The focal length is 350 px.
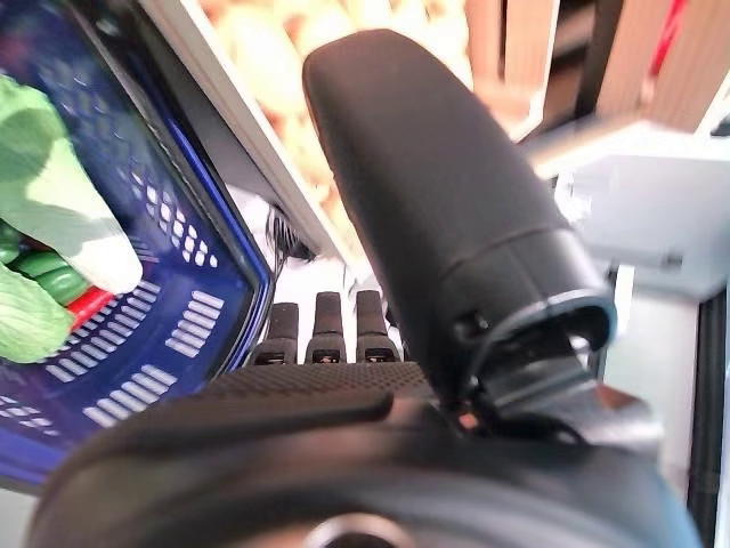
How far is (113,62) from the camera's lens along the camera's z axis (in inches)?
11.97

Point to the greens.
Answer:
(47,227)

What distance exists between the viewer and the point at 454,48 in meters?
0.439

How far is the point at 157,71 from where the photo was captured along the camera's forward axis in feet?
1.029

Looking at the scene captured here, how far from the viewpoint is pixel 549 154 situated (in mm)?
495

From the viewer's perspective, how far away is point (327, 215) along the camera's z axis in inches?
14.86

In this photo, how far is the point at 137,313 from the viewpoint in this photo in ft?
1.544

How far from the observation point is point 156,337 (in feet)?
1.507

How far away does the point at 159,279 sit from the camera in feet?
1.655
